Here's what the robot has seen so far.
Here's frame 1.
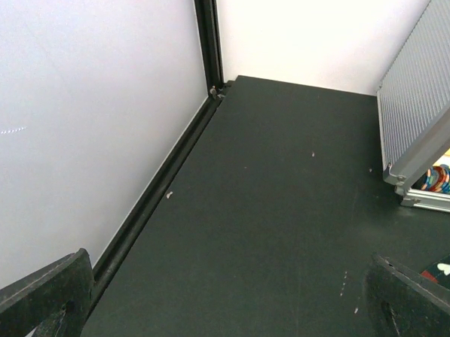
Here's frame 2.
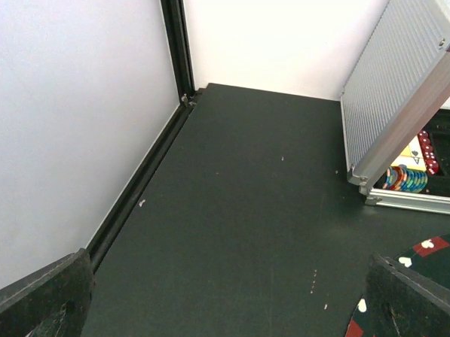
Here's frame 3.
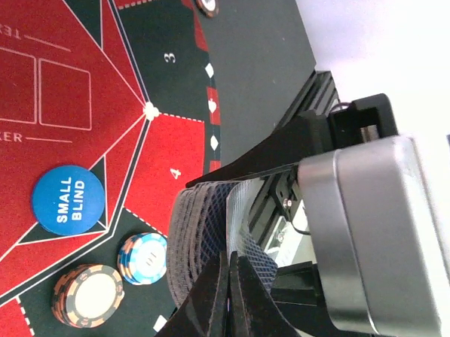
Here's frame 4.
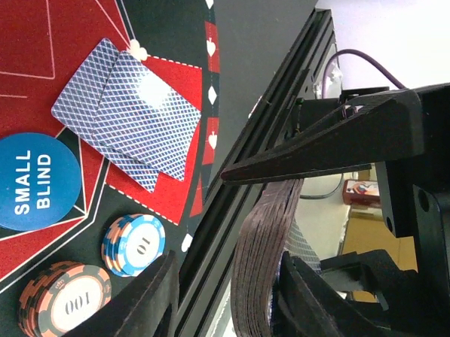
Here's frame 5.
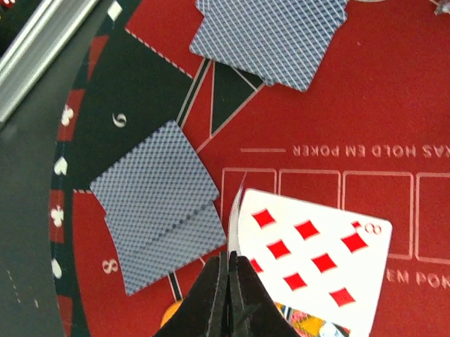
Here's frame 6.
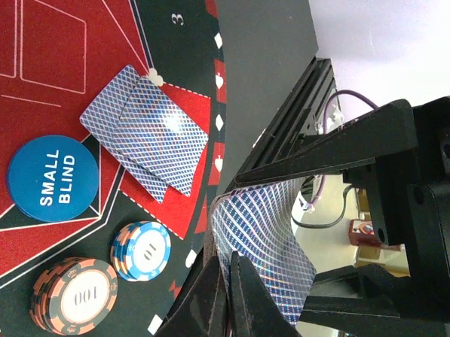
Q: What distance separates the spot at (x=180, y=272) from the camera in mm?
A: 247 millimetres
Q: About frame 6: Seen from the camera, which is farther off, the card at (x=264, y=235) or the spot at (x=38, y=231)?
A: The spot at (x=38, y=231)
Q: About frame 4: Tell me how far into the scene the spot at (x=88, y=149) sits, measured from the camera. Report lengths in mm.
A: 172 millimetres
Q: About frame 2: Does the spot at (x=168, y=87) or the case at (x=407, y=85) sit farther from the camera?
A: The spot at (x=168, y=87)
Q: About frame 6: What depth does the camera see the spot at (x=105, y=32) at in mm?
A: 194 millimetres
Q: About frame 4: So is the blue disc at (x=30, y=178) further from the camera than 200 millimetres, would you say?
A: No
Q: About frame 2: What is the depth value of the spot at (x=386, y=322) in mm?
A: 82 millimetres
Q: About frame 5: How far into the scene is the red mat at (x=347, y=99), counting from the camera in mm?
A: 172 millimetres
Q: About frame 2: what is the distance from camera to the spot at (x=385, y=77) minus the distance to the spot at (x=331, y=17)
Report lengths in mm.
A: -108 millimetres
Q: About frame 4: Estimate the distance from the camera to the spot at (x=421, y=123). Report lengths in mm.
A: 90 millimetres
